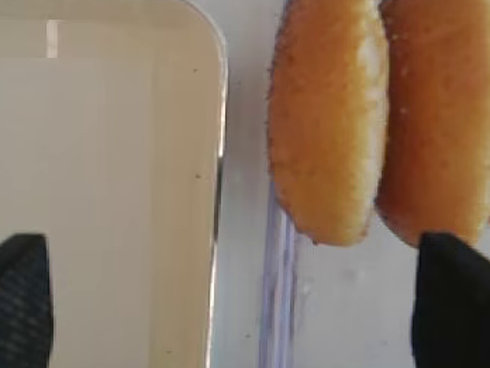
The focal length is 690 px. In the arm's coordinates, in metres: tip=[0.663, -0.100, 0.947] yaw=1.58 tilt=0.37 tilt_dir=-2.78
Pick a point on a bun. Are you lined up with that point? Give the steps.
Bun: pixel (328, 109)
Where the gripper would land: (281, 188)
Gap right in the picture: about 0.018 m
Gap up in the picture: about 0.032 m
Picture right, in the arm's axes = (cos(yaw), sin(yaw)) = (cos(1.58), sin(1.58)) = (-0.009, 1.000)
Picture up, in the arm's axes = (-sin(yaw), cos(yaw)) = (-1.000, -0.009)
Move = gap right * picture right + gap up * picture up = 0.018 * (-0.009, 1.000) + 0.032 * (-1.000, -0.009) = (-0.032, 0.018) m
New position = tip + move = (0.663, -0.100) + (-0.032, 0.018) = (0.631, -0.082) m
Distance to move = sqrt((-0.032)^2 + 0.018^2) = 0.037 m
Lined up (within 0.02 m)? 0.037 >= 0.02, so no
